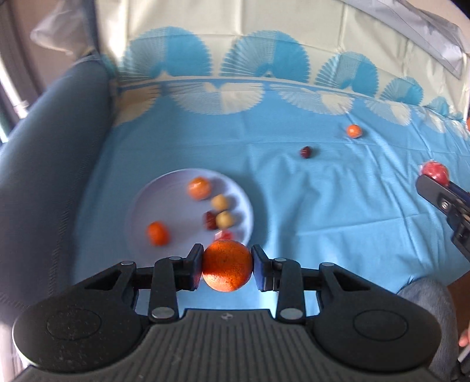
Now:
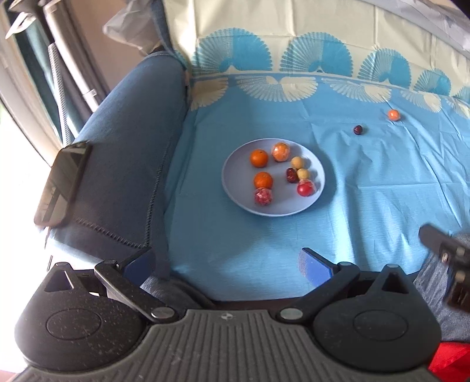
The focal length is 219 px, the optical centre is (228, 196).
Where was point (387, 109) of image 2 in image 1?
[346, 123]
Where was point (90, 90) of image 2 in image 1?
[22, 101]
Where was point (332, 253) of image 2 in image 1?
hidden
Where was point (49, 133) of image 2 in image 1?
out of view
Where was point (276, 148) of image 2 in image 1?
[194, 185]
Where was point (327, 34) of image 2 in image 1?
[281, 33]
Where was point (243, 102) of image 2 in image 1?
[171, 116]
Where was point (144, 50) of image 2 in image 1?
[75, 54]
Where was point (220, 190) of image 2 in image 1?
[127, 238]
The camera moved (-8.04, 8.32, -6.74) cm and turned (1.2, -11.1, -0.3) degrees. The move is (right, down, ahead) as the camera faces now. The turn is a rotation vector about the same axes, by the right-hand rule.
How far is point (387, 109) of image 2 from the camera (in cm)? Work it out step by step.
Same point in image 1: (346, 123)
Lens distortion: too large to triangulate
Depth ≈ 49.7 cm
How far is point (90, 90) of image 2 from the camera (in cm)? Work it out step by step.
Same point in image 1: (22, 101)
Lens distortion: too large to triangulate
Depth ≈ 61.1 cm
